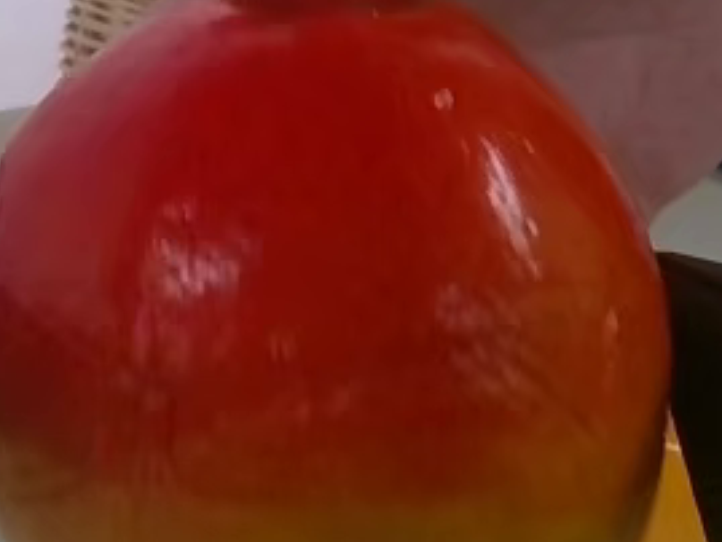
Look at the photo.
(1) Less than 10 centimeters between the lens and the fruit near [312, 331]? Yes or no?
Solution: yes
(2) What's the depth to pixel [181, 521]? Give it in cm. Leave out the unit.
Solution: 8.0
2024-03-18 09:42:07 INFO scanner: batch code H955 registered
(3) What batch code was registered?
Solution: H955
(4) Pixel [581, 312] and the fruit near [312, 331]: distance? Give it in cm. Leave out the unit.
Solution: 2.1
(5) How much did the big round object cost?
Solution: I can't tell its price from the photo.
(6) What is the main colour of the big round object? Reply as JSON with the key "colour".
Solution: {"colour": "red"}
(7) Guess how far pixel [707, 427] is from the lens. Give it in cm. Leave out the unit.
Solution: 9.8
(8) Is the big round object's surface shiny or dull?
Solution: Shiny
